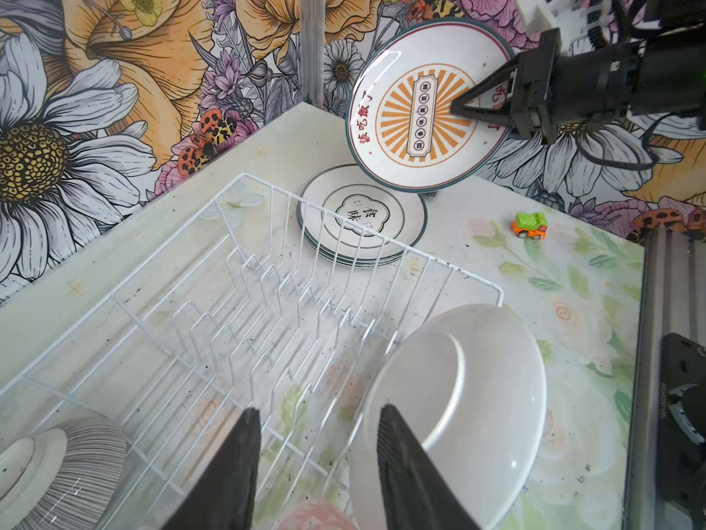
Q1. distance camera the point at 194,453
(in millimeters)
A1. 297 mm

Q2. Give me the range from the camera to the point at 636,232. (in millimeters)
A2. 585 mm

Q3. how far the point at 373,352 from the point at 465,373
(in millimeters)
A3. 171 mm

Q4. Could you estimate how far the point at 159,281 is from the camera? (in millimeters)
A4. 398 mm

Q5. The point at 652,72 — depth? (in millimeters)
A5. 262 mm

